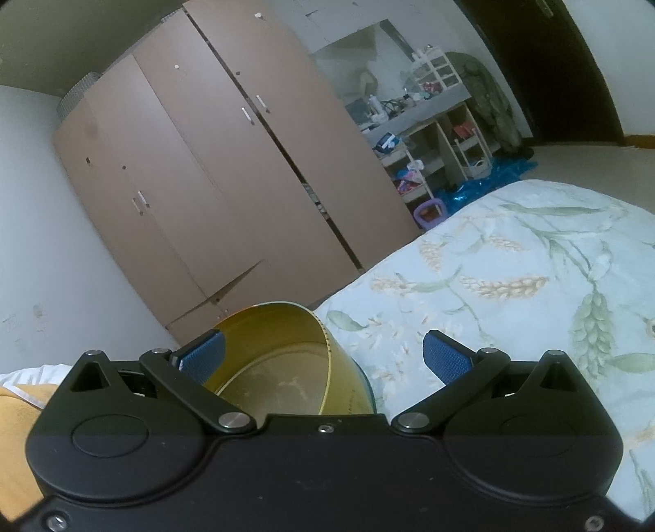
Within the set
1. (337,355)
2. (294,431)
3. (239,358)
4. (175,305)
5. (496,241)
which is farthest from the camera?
(175,305)

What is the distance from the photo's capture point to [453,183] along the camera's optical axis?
2.00m

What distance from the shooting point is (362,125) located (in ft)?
6.04

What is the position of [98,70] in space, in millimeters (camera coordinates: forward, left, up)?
(1498, 1743, 1443)

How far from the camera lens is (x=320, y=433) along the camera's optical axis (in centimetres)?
5.4

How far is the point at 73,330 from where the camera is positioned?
1059mm

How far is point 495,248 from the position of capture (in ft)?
0.99

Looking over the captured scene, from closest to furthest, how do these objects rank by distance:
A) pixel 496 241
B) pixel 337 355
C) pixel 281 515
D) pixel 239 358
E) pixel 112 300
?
pixel 281 515, pixel 337 355, pixel 496 241, pixel 239 358, pixel 112 300

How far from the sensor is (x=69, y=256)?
1236mm

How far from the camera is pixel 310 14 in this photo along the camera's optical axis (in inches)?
72.18

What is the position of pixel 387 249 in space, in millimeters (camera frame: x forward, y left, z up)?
(1677, -348, 46)

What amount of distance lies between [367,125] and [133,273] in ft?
5.76

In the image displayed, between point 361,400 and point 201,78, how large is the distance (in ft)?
5.63

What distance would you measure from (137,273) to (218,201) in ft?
2.39

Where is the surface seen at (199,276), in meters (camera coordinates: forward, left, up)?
(1.660, 0.729, -0.108)

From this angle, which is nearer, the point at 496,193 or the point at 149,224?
the point at 496,193

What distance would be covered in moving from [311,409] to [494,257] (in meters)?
0.25

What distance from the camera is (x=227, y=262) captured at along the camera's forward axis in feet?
5.39

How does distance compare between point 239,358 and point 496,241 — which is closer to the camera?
point 496,241

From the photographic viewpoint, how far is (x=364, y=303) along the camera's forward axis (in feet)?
1.26

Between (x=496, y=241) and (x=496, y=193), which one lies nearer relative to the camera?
(x=496, y=241)

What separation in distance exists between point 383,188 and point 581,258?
4.678ft

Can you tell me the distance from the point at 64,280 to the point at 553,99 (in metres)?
3.17
